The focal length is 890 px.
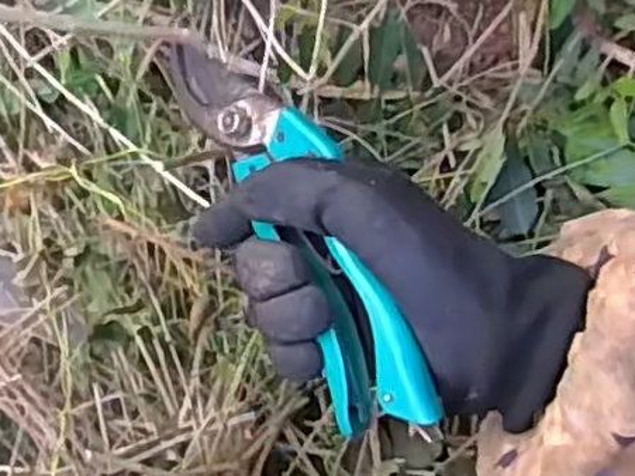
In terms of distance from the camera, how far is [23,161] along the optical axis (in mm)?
753

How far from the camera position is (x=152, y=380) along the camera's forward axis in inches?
27.69

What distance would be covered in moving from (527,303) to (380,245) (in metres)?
0.05

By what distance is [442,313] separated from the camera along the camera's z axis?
314 millimetres

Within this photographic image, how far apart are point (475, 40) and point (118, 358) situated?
450 mm

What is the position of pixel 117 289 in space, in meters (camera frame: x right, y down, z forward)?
(-0.156, 0.040, 0.697)

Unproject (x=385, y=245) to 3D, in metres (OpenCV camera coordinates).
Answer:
(0.024, 0.003, 0.312)

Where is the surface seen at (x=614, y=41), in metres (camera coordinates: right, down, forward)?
(0.274, -0.181, 0.826)

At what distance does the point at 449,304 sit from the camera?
0.31 metres

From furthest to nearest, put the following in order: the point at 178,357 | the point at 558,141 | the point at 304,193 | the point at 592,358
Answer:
the point at 558,141 > the point at 178,357 > the point at 304,193 > the point at 592,358

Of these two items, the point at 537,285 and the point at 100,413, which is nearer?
the point at 537,285

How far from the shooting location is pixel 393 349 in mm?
324

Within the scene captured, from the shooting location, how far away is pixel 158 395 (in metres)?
0.70

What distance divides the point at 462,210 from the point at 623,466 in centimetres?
50.5

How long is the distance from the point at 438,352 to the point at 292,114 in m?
0.11

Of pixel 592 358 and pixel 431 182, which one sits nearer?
pixel 592 358

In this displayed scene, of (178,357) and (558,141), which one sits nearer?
(178,357)

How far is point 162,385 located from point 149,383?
13mm

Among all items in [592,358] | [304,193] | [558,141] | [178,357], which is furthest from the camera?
[558,141]

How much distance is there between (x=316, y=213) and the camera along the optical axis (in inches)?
12.73

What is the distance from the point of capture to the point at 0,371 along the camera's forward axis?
2.329 feet

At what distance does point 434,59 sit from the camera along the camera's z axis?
0.88 meters

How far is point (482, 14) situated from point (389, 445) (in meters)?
0.43
